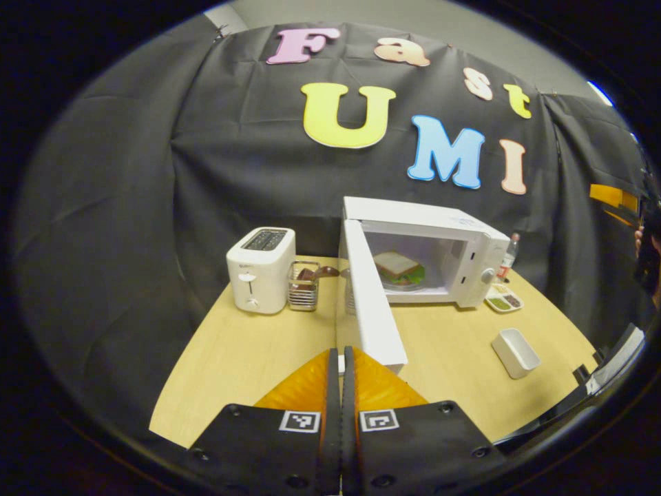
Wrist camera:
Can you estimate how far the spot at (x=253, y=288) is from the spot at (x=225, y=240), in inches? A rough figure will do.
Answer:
16 in.
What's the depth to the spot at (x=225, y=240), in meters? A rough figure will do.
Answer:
0.79 m.
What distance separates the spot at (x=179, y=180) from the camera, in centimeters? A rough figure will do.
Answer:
66 cm.
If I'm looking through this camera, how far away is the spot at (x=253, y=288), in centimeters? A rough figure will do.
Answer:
48 cm.
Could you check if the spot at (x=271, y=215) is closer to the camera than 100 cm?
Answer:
Yes.
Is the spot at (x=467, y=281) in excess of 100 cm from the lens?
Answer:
No.
